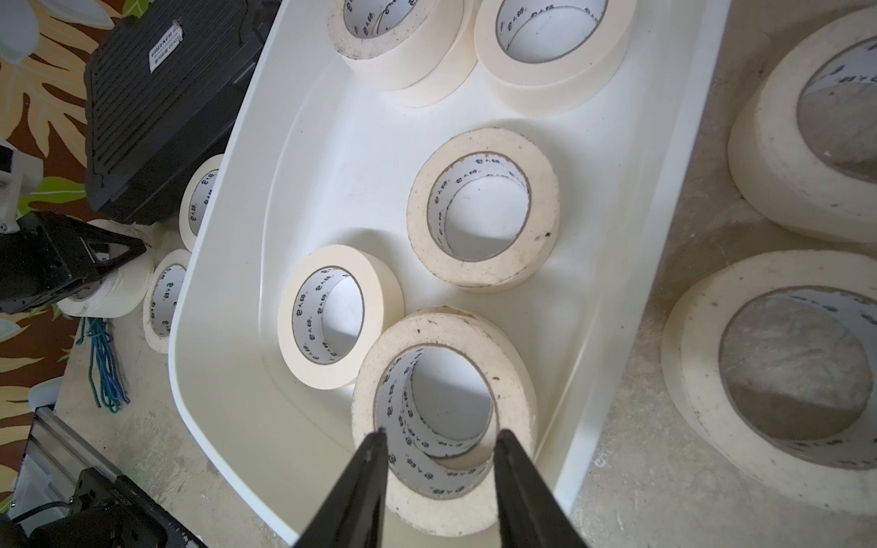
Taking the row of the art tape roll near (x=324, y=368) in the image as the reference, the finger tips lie below it.
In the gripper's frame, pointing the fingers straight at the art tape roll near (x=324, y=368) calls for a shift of 10 cm to the left and 10 cm down.
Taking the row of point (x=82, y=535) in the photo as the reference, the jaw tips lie above it.
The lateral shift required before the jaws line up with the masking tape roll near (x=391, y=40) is 4 cm to the left.
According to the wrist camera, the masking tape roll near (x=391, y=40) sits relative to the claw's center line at 13 cm up.
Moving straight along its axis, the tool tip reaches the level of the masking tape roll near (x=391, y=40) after 23 cm.
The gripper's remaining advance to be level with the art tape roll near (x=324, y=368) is 14 cm.
